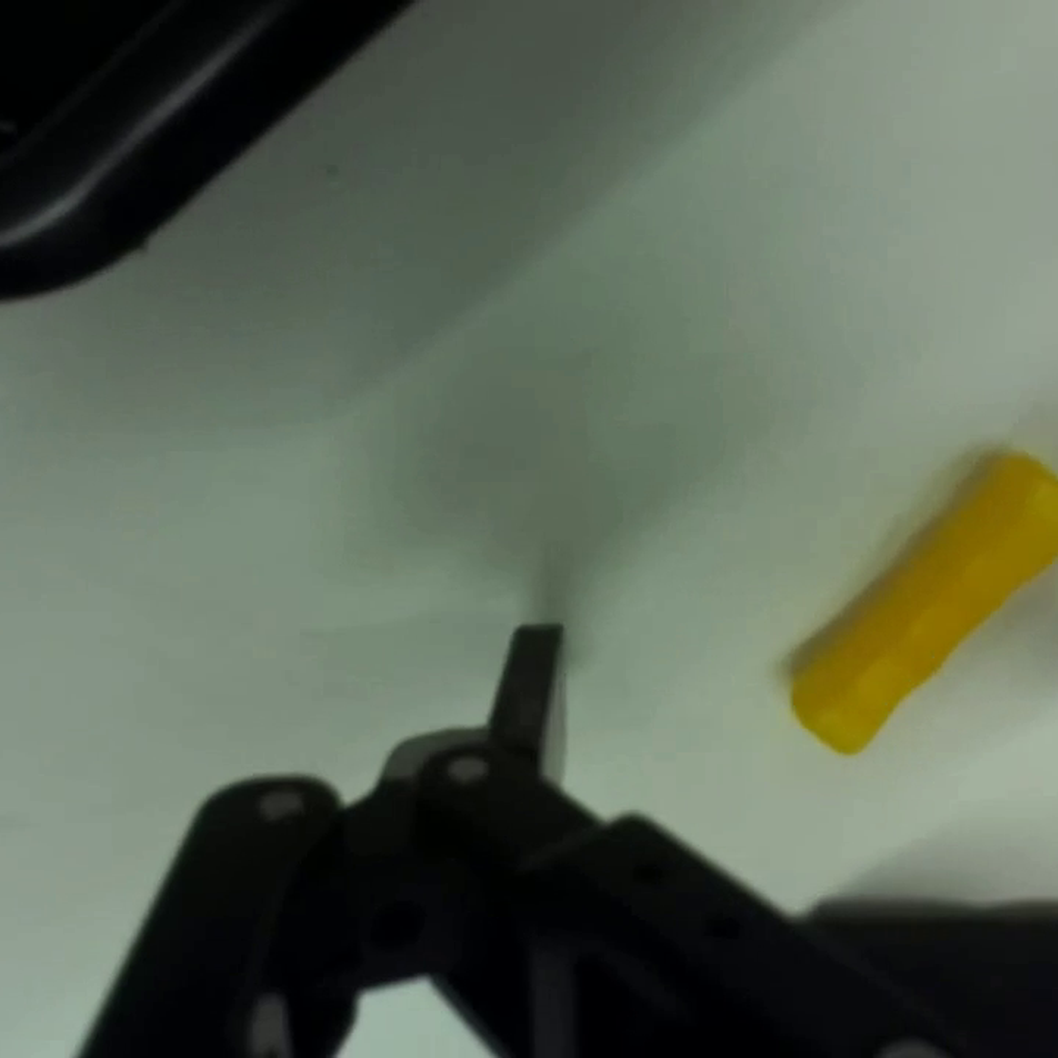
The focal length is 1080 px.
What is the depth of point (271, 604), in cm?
16.8
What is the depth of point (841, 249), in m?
0.150
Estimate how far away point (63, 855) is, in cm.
18.5
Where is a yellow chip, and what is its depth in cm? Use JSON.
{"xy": [936, 601], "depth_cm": 16.6}
